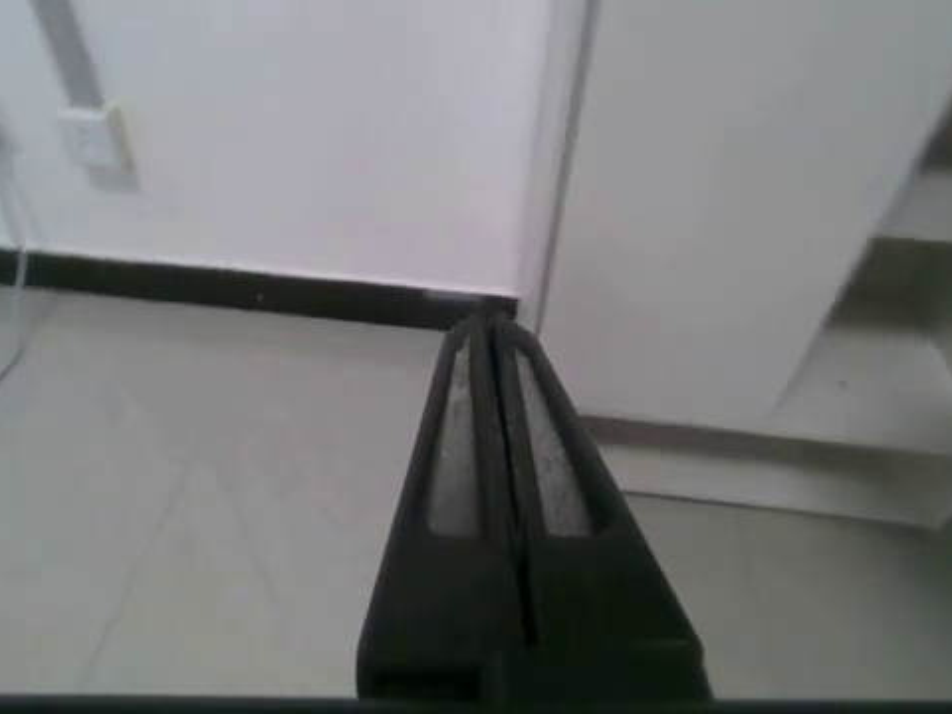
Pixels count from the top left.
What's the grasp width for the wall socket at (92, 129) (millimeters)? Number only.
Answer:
69
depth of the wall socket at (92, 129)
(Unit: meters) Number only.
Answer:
0.712
